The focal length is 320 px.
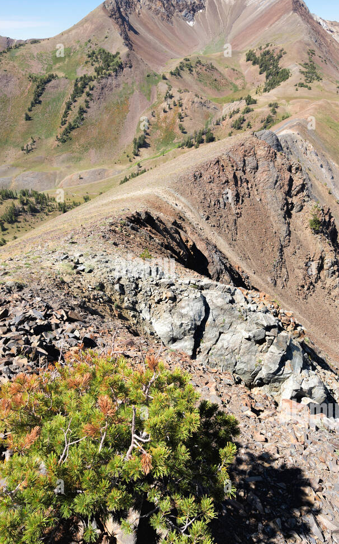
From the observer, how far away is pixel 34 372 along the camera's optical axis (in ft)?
31.1

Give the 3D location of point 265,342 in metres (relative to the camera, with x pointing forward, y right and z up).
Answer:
(17.45, 5.02, -3.75)

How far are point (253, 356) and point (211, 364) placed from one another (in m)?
2.19

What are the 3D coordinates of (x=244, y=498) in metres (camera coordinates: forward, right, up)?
(10.27, 2.42, -7.36)

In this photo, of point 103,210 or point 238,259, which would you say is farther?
point 238,259

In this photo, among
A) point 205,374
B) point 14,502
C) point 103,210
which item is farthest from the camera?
point 103,210

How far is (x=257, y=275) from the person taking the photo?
3784 centimetres

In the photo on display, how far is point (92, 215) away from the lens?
29.9 metres

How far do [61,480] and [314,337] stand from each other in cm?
3280

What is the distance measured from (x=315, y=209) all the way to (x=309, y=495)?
40273mm

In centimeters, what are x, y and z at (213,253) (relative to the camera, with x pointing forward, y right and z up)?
(3291, 428, 177)

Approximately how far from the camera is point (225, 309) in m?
18.1

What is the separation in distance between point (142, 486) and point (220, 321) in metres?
12.6

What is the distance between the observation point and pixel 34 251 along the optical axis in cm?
2162

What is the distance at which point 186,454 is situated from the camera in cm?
572

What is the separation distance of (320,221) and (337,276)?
25.3 ft

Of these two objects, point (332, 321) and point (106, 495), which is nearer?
point (106, 495)

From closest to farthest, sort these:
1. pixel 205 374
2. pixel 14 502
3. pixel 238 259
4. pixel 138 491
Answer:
pixel 14 502
pixel 138 491
pixel 205 374
pixel 238 259

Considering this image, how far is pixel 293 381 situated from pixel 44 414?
14.0m

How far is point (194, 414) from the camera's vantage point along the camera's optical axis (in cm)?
587

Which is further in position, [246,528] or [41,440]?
[246,528]

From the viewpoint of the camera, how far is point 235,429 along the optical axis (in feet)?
24.0

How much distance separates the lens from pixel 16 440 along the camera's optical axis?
570 centimetres
